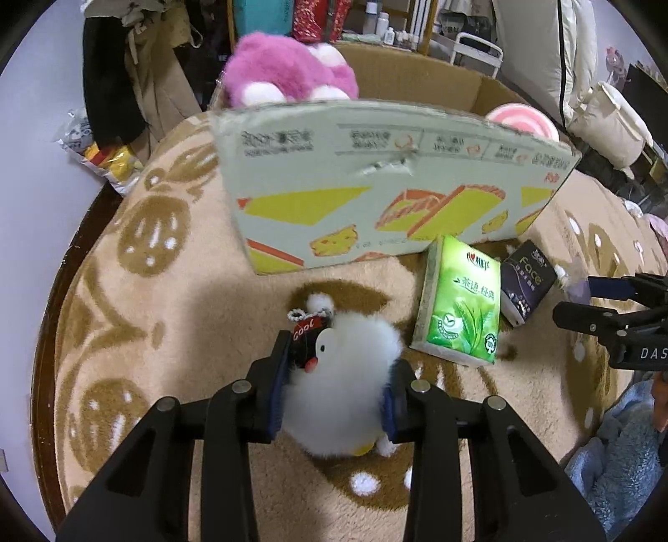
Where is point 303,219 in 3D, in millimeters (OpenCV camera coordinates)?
(-13, -25, 125)

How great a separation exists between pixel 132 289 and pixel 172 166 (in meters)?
0.164

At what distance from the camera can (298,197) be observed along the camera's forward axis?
111mm

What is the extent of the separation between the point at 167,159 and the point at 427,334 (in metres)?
0.346

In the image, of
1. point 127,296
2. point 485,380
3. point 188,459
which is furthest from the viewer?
point 127,296

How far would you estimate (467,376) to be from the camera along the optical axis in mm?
147

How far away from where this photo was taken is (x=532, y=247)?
6.67 inches

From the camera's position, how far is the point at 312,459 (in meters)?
0.117

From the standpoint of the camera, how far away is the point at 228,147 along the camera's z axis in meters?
0.080

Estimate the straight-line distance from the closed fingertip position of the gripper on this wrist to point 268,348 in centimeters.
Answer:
4.2

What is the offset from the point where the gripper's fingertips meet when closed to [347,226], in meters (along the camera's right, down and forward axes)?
(0.010, -0.059, 0.007)

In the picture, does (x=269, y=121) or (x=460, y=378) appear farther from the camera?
(x=460, y=378)

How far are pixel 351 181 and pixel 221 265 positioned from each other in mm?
119

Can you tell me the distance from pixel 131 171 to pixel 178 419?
99.1 centimetres

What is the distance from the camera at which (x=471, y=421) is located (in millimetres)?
61

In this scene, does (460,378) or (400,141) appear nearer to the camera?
(400,141)

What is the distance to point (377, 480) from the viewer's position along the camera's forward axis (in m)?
0.111

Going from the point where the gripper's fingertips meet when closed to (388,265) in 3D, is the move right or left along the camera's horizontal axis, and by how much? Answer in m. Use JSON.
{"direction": "right", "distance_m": 0.041}

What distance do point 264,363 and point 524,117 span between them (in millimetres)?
218

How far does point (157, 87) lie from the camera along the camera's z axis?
537 mm

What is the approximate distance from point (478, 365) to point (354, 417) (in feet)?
0.318

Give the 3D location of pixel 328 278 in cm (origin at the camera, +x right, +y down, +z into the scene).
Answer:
(-0.1, 0.4, 17.0)

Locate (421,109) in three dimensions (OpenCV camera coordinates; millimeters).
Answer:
(34, -61, 79)

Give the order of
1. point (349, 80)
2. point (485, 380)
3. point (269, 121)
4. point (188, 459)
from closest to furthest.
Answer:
point (188, 459), point (269, 121), point (349, 80), point (485, 380)

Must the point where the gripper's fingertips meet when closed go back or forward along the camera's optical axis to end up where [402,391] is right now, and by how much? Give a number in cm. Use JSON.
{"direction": "back", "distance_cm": 5.4}

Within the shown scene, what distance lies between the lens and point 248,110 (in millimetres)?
70

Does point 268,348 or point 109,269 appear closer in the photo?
point 268,348
